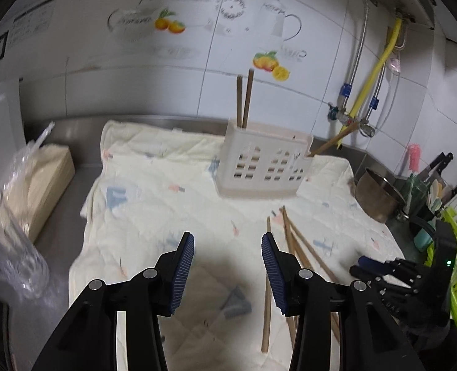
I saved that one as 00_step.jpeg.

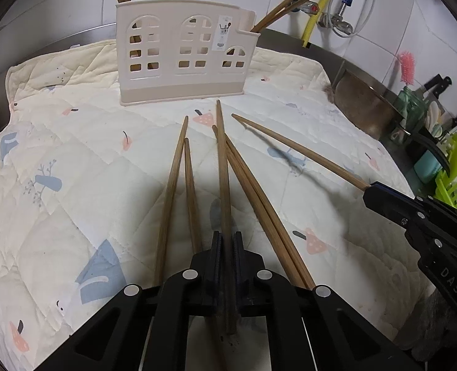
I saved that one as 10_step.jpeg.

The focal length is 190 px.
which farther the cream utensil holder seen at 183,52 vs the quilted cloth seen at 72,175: cream utensil holder
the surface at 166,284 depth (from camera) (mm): 69
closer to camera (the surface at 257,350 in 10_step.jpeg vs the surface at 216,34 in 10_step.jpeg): surface at 257,350 in 10_step.jpeg
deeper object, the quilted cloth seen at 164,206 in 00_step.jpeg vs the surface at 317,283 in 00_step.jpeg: quilted cloth seen at 164,206 in 00_step.jpeg
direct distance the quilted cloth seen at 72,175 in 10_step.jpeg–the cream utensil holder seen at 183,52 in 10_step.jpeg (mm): 186
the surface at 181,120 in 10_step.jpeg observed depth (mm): 207
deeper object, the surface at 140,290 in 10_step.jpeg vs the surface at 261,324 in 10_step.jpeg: surface at 261,324 in 10_step.jpeg
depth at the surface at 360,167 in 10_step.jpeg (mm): 226
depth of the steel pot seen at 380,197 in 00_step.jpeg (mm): 393
